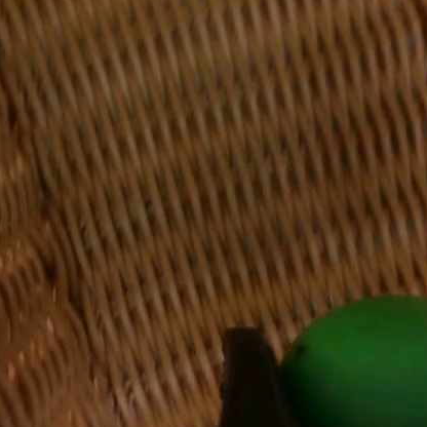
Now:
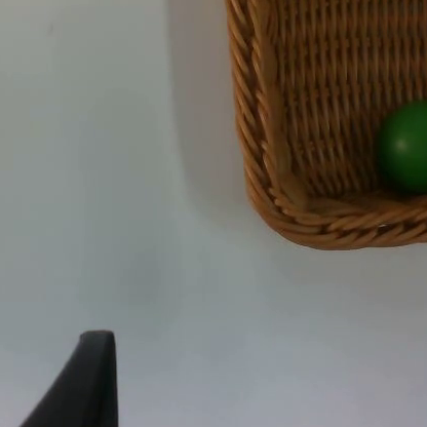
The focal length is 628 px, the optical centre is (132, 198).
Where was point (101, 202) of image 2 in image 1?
out of view
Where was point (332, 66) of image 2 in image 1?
[171, 324]
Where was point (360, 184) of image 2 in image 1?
out of view
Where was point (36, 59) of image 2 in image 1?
out of view
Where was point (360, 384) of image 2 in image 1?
out of view
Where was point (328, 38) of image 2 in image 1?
[157, 276]
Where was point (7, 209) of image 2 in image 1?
out of view
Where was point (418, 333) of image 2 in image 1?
out of view
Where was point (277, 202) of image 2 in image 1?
out of view
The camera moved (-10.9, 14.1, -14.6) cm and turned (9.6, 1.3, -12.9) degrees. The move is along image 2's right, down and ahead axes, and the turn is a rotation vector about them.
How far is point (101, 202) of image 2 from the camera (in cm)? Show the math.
Match in image 1: out of view, so can't triangulate
Estimated depth ≈ 32.8 cm
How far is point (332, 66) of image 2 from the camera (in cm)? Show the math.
Match in image 1: (171, 324)
Lens distortion: small
With the camera's turn undone = (171, 324) rotated by (-9.6, -1.3, 12.9) degrees = (116, 442)
Disparity in y = 442 - 66 = 376 px
Pixels from centre = 442 - 198 = 244 px
Depth = (focal length × move down - pixels from centre × move ahead) / disparity = (628 × 14.1 - 244 × (-14.6)) / 376 = (8854.8 - (-3562.4)) / 376 = 12417.2 / 376 = 33.0 cm
